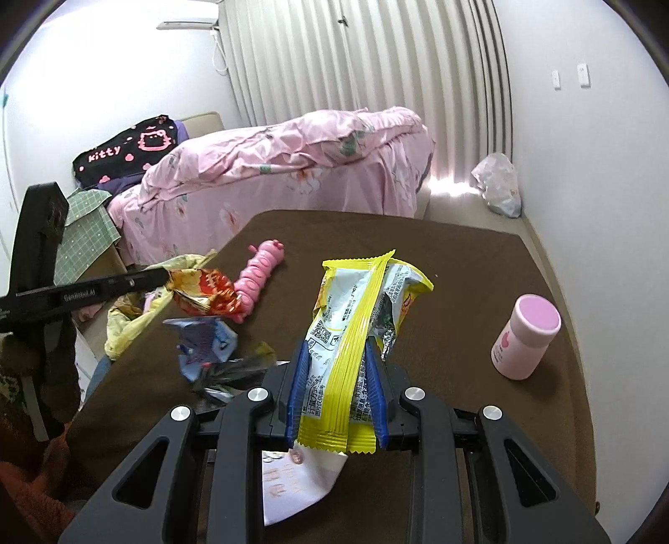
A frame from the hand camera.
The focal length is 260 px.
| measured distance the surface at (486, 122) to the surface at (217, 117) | 2.56 m |
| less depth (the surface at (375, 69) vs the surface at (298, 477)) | the surface at (298, 477) |
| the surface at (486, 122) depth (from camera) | 1.53 m |
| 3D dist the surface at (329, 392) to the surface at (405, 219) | 0.42 m |
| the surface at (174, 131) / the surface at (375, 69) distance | 1.82 m |
